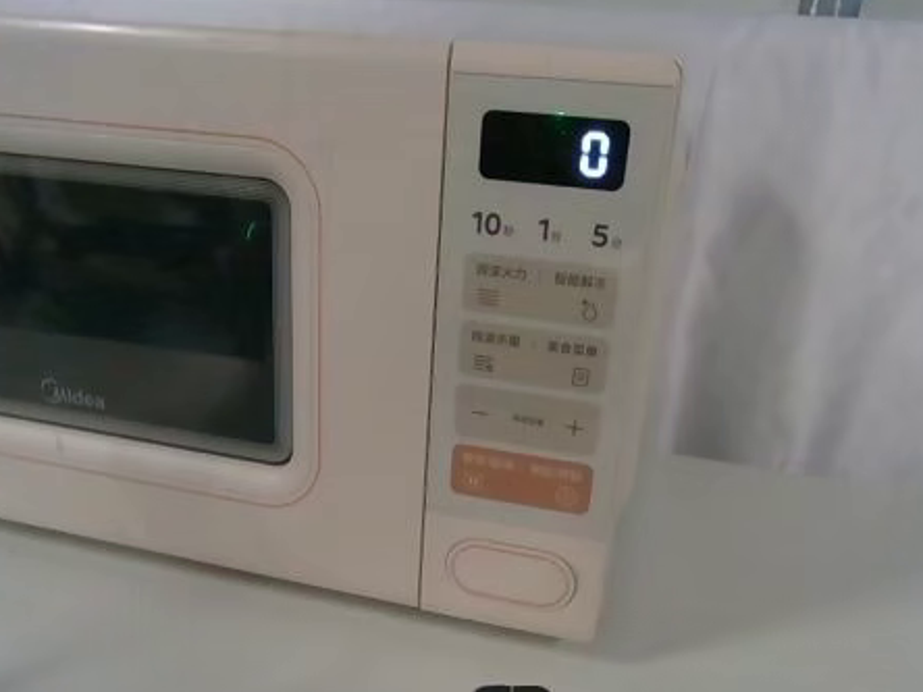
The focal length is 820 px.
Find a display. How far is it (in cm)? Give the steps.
Pixel: (551, 150)
Endpoints: (481, 143), (624, 156)
Span in the image = sqrt((624 - 481)**2 + (156 - 143)**2) = 144 px
Physical span ~ 5.1 cm
Depth = focal length * physical span / span in the image = 820 * 5.1 / 144 = 29.0 cm
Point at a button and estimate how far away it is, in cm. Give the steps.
Pixel: (514, 570)
Endpoints: (448, 562), (575, 587)
Span in the image = sqrt((575 - 448)**2 + (587 - 562)**2) = 129 px
Physical span ~ 5.6 cm
Depth = focal length * physical span / span in the image = 820 * 5.6 / 129 = 35.6 cm
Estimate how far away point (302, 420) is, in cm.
35.8
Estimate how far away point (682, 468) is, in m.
0.58
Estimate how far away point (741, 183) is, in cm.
59.3
